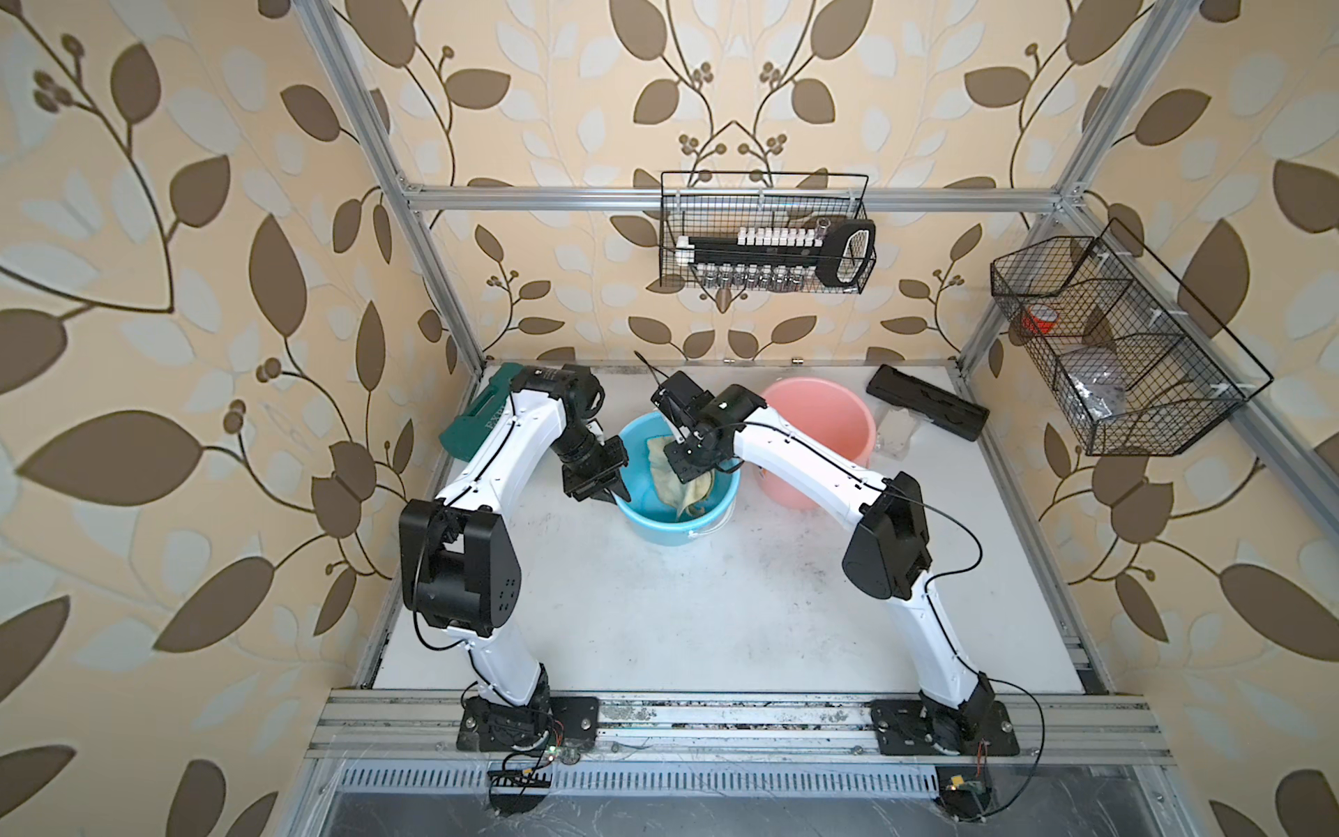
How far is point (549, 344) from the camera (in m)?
1.228
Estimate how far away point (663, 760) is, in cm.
72.6
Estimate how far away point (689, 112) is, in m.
0.836
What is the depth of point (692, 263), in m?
0.867
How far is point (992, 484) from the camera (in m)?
1.026
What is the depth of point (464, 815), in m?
0.690
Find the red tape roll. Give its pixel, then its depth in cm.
(1036, 317), 88.9 cm
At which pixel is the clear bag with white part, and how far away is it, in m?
(893, 440), 1.039 m
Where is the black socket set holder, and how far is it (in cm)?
(840, 250), 84.7 cm
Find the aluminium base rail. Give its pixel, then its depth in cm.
(1111, 748), 74.3 cm
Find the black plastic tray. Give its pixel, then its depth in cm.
(964, 418), 109.3 cm
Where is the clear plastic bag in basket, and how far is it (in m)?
(1103, 395), 0.732 m
